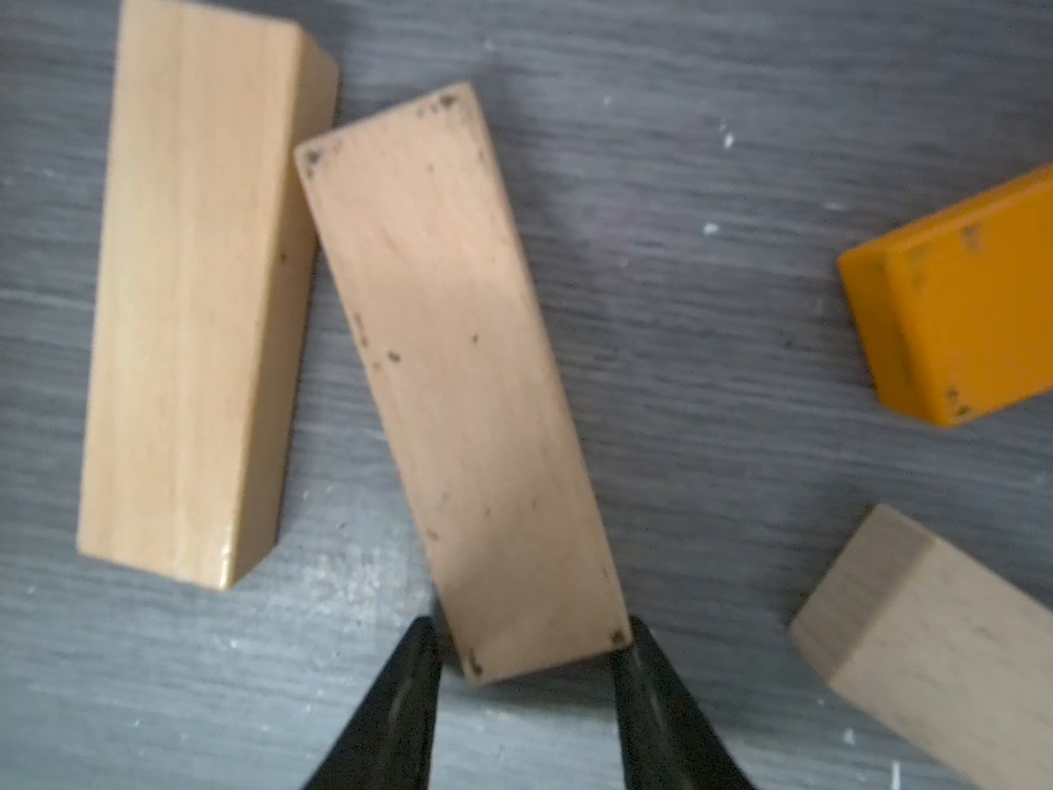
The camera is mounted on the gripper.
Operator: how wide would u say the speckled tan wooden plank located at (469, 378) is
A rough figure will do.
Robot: 3 centimetres
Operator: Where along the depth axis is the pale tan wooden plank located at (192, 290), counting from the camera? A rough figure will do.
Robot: 8 centimetres
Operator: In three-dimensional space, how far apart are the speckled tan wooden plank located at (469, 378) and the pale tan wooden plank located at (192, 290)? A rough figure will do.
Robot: 5 centimetres
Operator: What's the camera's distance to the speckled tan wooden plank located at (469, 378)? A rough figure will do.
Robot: 8 centimetres
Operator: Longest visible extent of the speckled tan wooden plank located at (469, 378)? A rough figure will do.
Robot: 9 centimetres
